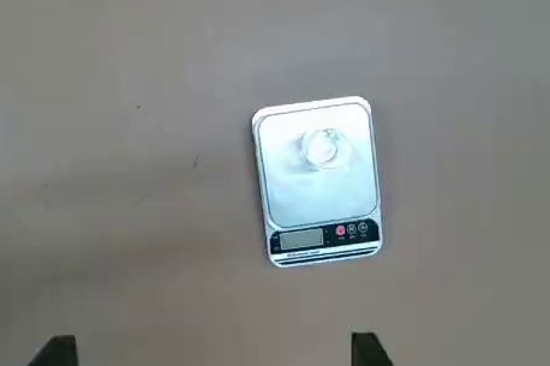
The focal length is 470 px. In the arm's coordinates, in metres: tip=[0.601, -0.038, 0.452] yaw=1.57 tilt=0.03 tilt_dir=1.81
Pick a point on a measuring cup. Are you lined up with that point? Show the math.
Measuring cup: pixel (327, 149)
Spot straight below the gripper: (229, 178)
Error right in the picture: about 0.118 m
Error up in the picture: about 0.039 m
Picture right, in the arm's axes = (cos(yaw), sin(yaw)) = (cos(1.57), sin(1.57)) = (0.001, 1.000)
Picture up, in the arm's axes = (-sin(yaw), cos(yaw)) = (-1.000, 0.001)
Move = error right * picture right + error up * picture up = 0.118 * (0.001, 1.000) + 0.039 * (-1.000, 0.001) = (-0.039, 0.118) m
Target = tip + move = (0.601, -0.038) + (-0.039, 0.118) = (0.562, 0.080) m
Distance to move = sqrt((-0.039)^2 + 0.118^2) = 0.124 m
Lined up (within 0.02 m)? 0.124 >= 0.02, so no
